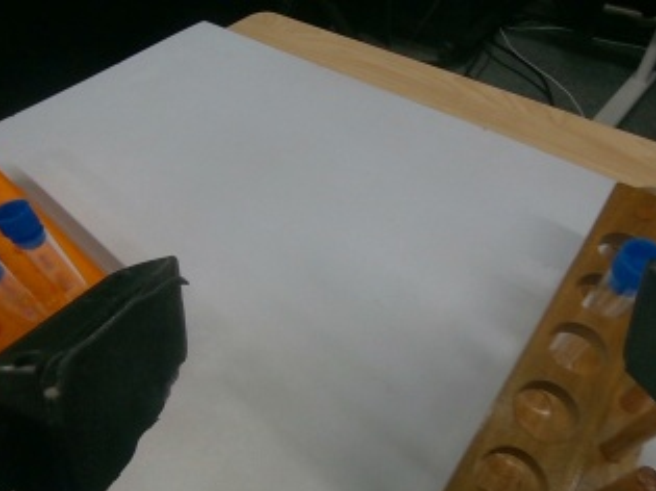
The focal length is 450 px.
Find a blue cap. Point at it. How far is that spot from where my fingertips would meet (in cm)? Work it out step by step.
Where the fingertips would meet: at (393, 275), depth ≈ 11.2 cm
Blue cap: at (15, 221), depth ≈ 19.8 cm
Forward = object depth − fingertip depth = 19.8 − 11.2 = 8.6 cm
Right of the fingertips ≈ -15.9 cm
Down from the fingertips ≈ -1.9 cm
Straight-line distance = √(forward² + right² + down²) = √(8.6² + (-15.9)² + (-1.9)²) = 18.2 cm
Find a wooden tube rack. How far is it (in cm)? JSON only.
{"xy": [534, 458], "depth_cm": 15.2}
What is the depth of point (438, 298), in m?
0.295
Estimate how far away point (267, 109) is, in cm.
44.3
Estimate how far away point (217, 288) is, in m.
0.310
